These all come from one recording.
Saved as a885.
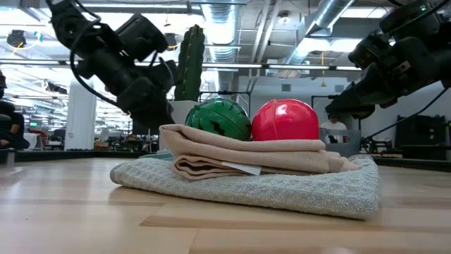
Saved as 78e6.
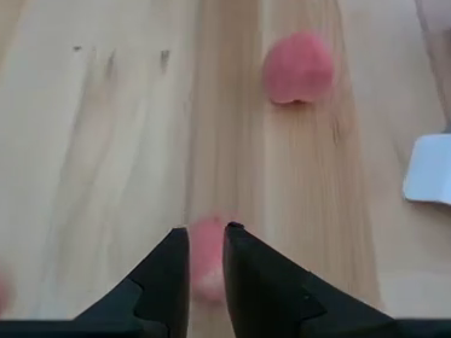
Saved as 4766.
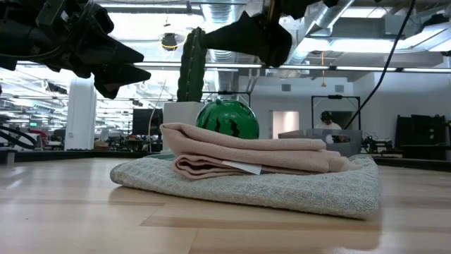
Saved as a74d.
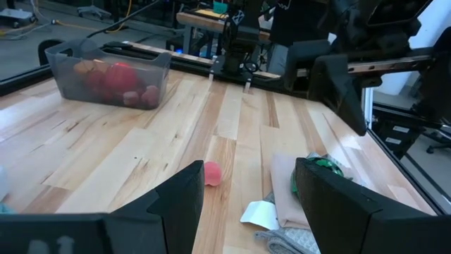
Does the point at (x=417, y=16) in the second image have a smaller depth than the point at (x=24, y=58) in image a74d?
Yes

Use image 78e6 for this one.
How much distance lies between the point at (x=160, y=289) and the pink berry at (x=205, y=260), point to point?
Approximately 70mm

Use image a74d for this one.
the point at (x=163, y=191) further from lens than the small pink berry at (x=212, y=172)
No

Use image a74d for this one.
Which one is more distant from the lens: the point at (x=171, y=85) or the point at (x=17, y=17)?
The point at (x=17, y=17)

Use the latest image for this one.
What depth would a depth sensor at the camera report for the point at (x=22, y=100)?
Approximately 384mm

